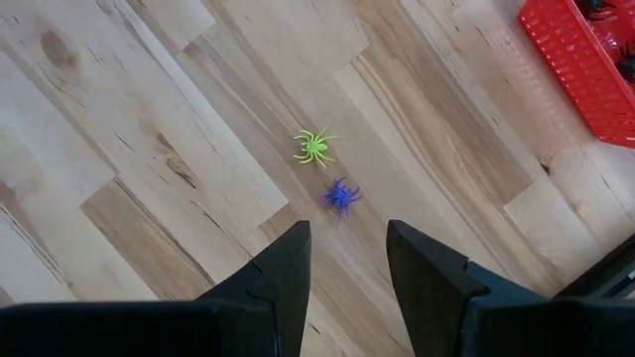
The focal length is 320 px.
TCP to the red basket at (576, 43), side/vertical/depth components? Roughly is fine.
160 millimetres right / 66 millimetres up / 138 millimetres forward

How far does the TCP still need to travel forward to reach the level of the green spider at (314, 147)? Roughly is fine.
151 millimetres

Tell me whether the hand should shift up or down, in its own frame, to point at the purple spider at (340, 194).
down

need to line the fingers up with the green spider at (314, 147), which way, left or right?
left

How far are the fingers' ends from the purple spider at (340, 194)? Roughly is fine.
148 millimetres

